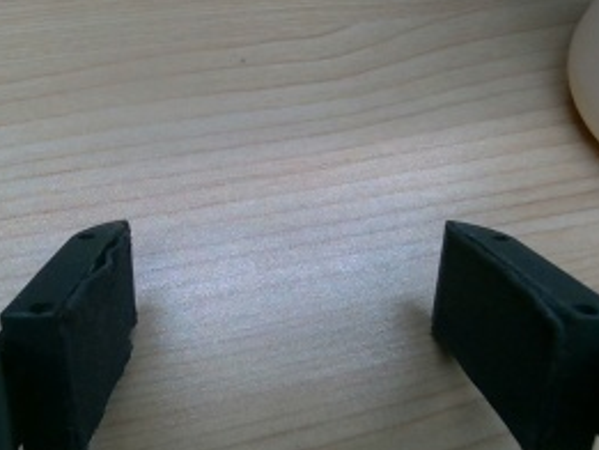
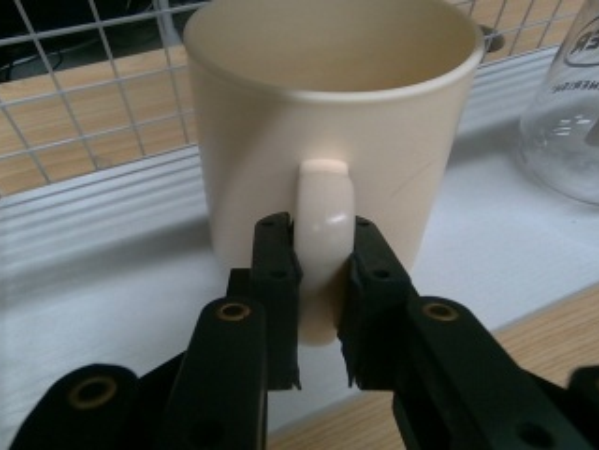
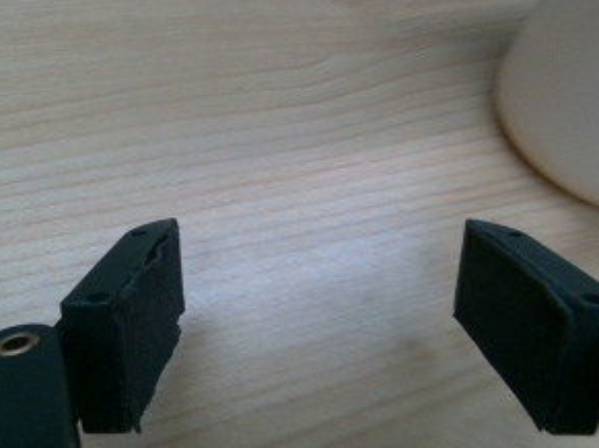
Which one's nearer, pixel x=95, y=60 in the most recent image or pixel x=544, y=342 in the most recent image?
pixel x=544, y=342 in the most recent image
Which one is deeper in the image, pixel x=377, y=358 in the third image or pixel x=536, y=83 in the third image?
pixel x=536, y=83 in the third image
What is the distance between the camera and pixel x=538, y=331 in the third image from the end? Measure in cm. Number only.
7.2
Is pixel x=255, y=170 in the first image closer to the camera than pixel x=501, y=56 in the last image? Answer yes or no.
Yes.
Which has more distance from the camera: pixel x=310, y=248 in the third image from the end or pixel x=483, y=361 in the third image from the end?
pixel x=310, y=248 in the third image from the end
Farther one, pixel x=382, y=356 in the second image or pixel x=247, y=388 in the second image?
pixel x=382, y=356 in the second image
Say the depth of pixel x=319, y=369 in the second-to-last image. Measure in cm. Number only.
14.8
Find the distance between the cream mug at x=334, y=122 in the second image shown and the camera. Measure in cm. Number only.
8.3
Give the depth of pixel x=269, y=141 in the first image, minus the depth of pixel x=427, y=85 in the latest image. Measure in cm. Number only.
-3.5
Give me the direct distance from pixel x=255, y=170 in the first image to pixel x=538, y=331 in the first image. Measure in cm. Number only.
7.5
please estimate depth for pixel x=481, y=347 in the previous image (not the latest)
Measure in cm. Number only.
6.3
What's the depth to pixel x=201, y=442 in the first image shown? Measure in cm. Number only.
9.3
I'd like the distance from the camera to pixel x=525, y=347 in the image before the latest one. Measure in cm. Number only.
17.2
